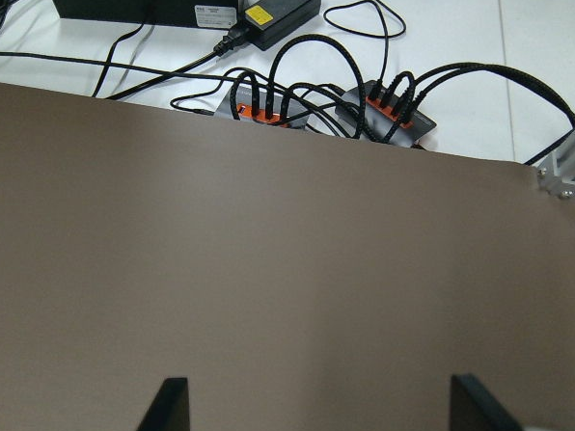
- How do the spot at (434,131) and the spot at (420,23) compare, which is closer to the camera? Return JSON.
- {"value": "spot at (434,131)"}
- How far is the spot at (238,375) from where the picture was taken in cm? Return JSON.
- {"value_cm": 30.1}
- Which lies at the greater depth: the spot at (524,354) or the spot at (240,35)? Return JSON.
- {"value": "spot at (240,35)"}
